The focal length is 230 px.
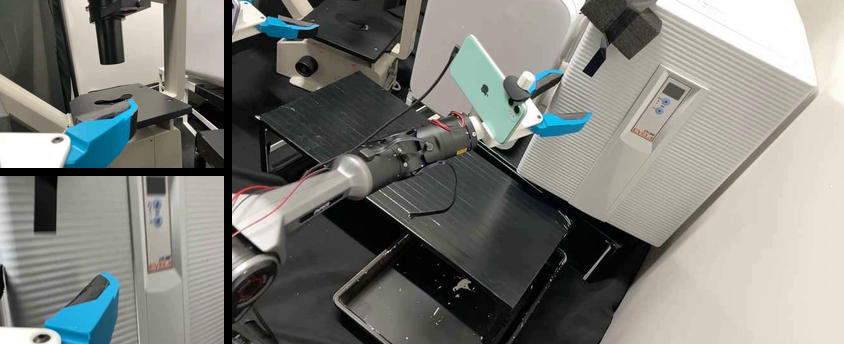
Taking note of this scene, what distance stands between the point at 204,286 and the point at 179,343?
8.2 centimetres

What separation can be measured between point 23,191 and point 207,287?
0.253 m

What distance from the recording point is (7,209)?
190 millimetres

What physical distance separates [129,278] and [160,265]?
0.151ft

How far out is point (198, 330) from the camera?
313 millimetres

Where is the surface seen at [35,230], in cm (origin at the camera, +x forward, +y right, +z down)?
(20.1, -6.6, -2.6)

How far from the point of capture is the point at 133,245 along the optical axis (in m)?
0.250

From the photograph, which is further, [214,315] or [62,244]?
[214,315]

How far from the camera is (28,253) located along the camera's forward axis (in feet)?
0.658

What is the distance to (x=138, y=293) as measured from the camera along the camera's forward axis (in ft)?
0.846

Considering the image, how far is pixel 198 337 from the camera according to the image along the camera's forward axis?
313mm

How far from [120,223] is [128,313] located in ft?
0.321

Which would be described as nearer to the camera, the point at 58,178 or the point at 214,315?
the point at 58,178

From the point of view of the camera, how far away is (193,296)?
0.302m

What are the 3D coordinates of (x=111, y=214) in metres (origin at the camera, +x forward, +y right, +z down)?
(0.236, 0.000, -0.046)

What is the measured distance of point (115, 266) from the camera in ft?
0.797

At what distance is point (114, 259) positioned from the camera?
24.2 centimetres

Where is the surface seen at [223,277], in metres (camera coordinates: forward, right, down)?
(0.334, 0.159, 0.025)

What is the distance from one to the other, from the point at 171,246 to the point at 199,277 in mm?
65

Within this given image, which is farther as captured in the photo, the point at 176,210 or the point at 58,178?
the point at 176,210

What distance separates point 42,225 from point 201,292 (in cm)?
22.1
